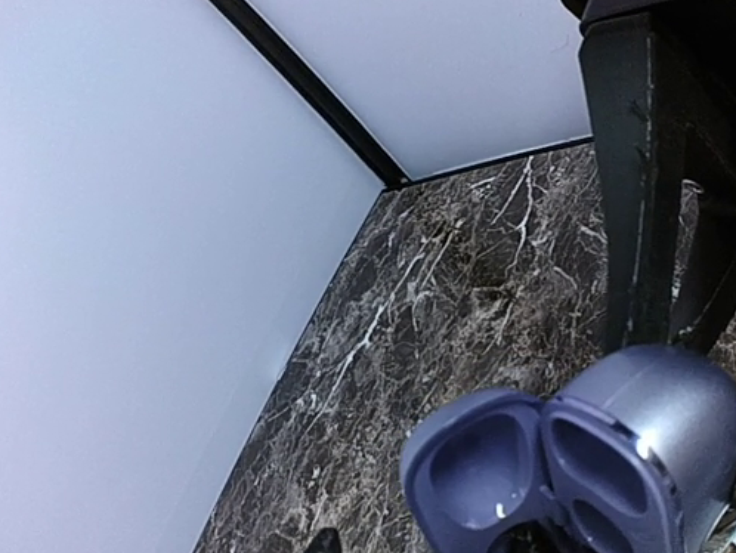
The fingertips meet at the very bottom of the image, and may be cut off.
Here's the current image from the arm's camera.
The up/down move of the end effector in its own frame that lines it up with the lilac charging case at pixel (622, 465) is 4.2 centimeters up.
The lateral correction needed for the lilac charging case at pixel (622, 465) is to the right.
